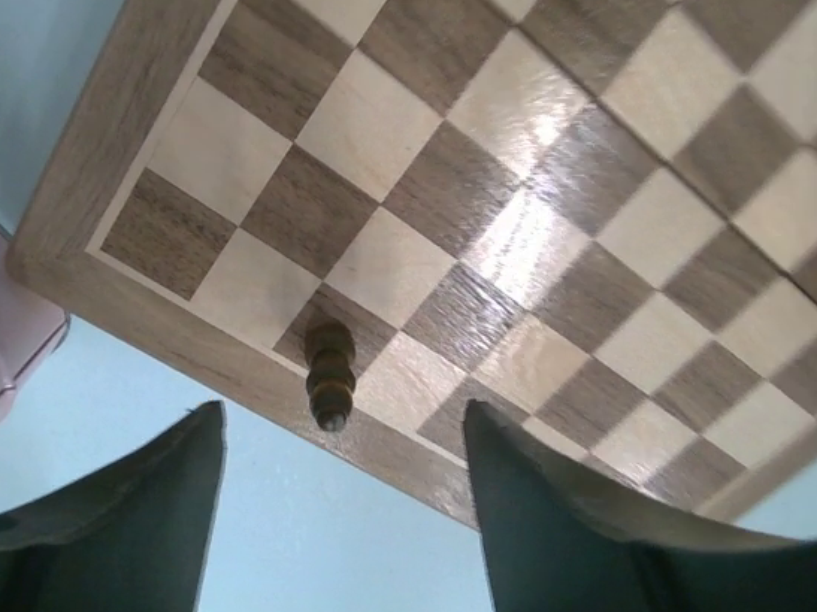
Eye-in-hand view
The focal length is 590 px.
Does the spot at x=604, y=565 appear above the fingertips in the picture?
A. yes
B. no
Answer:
B
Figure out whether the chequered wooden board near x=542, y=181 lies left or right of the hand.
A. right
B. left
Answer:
A
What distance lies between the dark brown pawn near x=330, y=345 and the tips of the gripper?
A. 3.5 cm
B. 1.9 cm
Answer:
A
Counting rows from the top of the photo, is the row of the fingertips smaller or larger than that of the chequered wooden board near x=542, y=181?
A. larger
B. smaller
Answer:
A
